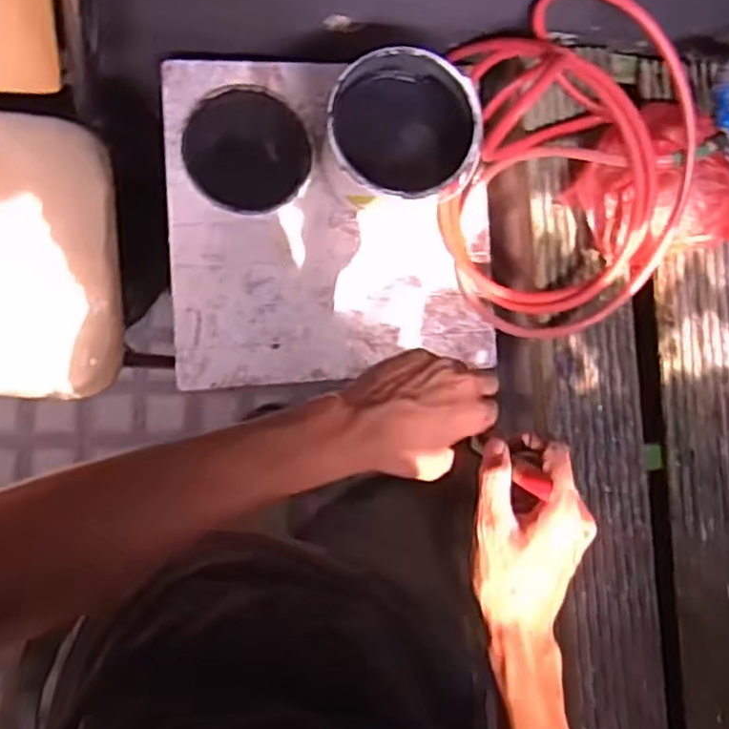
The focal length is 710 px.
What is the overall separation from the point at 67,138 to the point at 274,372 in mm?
401

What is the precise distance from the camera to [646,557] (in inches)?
39.12

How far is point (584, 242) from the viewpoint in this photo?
95.3 centimetres

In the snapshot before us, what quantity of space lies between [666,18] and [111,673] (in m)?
0.944

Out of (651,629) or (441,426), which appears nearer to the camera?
(441,426)

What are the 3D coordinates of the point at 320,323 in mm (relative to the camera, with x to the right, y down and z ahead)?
(-61, -58, 997)

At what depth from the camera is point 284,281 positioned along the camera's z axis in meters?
0.996

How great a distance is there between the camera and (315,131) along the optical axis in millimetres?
985

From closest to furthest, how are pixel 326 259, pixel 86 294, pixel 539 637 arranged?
pixel 539 637 → pixel 86 294 → pixel 326 259

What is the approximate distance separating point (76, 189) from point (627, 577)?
89.9 centimetres

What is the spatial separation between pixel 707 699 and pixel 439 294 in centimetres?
68.1

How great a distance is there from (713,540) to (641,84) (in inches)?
26.17

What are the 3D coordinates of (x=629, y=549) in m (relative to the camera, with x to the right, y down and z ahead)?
(0.369, 0.255, 0.989)

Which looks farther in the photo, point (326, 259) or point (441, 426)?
point (326, 259)

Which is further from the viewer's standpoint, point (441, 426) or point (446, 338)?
point (446, 338)

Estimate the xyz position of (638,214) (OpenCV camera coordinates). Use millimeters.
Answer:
(347, -190, 863)

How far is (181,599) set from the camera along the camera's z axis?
1.460 feet

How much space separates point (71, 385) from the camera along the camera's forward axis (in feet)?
2.985

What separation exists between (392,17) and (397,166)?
0.198 metres

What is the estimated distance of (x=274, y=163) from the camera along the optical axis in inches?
38.70

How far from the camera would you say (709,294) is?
3.249ft

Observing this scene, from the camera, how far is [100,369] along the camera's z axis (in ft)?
3.023

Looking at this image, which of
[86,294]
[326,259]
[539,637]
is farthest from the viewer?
[326,259]
